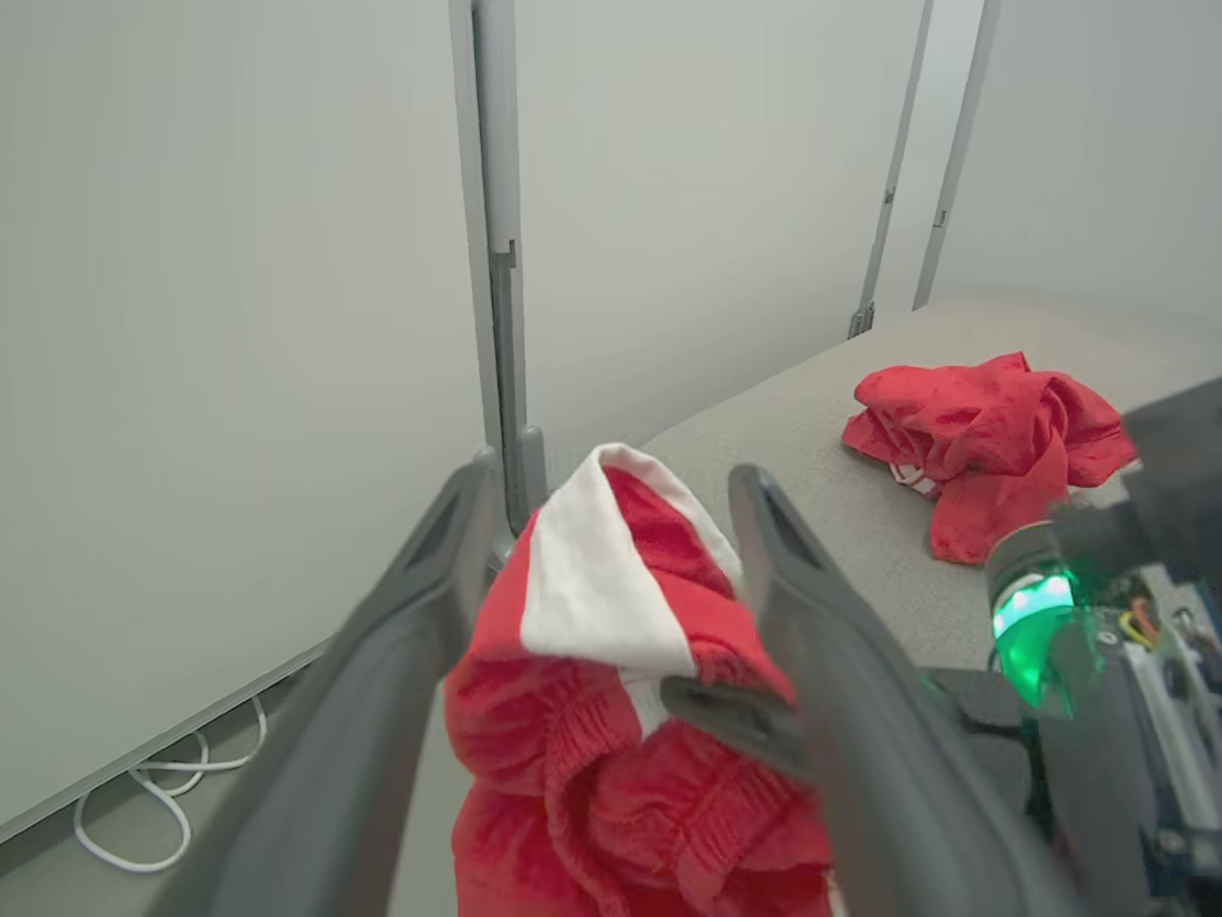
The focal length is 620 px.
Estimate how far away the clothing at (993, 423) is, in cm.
46.5
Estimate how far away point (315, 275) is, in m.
0.596
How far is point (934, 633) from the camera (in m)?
0.418
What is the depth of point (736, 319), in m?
1.199
